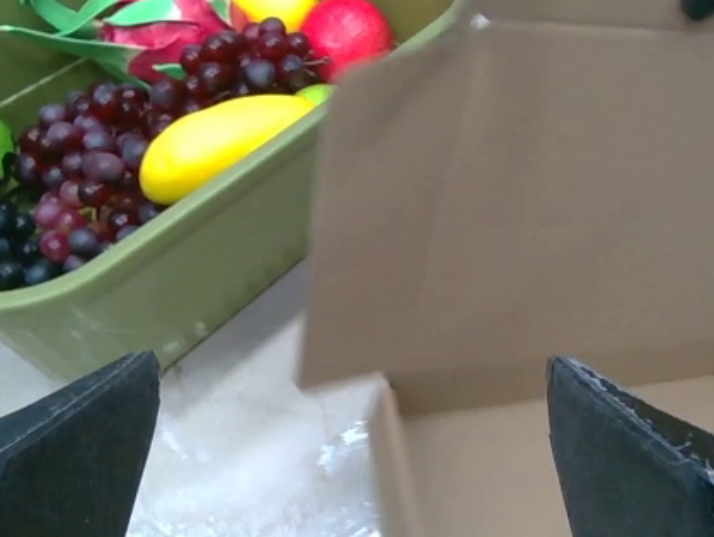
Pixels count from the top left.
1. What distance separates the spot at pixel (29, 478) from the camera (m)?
0.096 metres
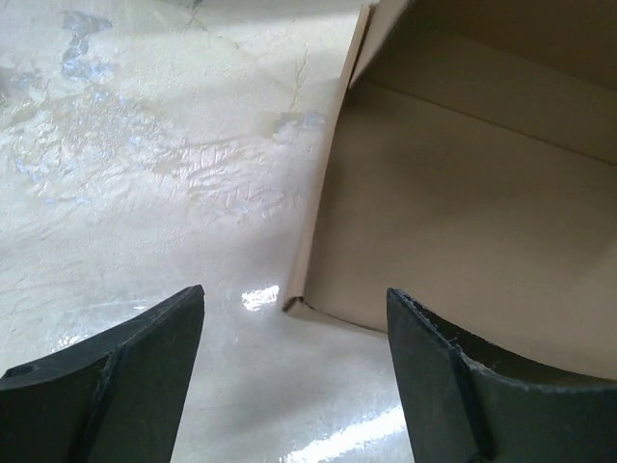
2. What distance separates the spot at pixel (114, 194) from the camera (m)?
0.227 metres
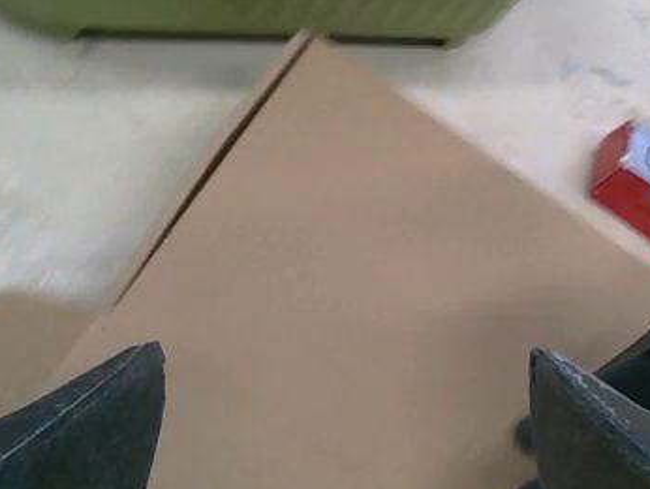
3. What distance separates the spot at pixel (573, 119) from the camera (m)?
0.513 metres
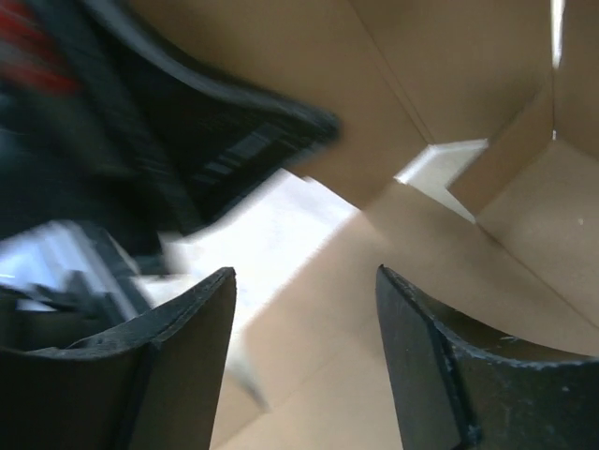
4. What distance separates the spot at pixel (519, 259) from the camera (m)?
0.187 metres
